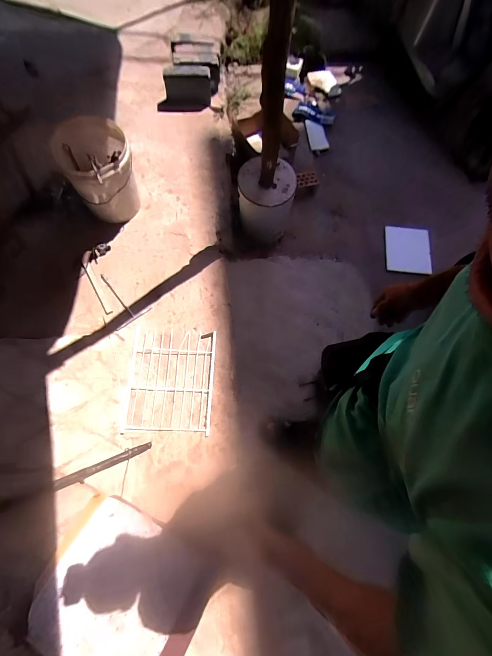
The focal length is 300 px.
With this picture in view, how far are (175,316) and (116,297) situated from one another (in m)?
0.30

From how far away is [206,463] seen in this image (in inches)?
49.17

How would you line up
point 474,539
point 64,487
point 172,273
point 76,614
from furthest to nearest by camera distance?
point 172,273 > point 64,487 > point 76,614 > point 474,539

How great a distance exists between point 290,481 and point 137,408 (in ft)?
2.43

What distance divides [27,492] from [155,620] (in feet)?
2.09

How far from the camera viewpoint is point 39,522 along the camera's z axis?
1.09 m

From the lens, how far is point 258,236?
168.2 cm

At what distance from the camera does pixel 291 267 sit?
169.8cm

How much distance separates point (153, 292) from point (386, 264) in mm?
1387

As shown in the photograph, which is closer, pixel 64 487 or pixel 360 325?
pixel 64 487

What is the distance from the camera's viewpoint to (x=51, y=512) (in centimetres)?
111.1

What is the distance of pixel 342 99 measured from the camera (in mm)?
2202

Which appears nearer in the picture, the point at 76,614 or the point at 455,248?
the point at 76,614

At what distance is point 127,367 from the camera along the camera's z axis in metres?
1.36

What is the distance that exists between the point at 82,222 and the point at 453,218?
2.17m

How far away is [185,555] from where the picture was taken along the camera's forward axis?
112.4 cm

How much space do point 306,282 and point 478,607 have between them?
161.2 cm

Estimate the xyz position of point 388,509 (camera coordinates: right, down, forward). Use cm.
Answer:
(20.9, 26.6, 44.3)

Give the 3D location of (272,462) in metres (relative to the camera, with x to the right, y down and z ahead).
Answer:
(0.117, 0.591, 1.325)

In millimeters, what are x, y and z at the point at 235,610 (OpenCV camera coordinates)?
(-38, 1060, 1130)

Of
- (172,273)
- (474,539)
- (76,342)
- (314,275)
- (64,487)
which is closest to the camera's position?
(474,539)

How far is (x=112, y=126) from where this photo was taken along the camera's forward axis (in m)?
1.44

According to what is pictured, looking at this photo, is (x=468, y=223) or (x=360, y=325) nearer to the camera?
(x=360, y=325)
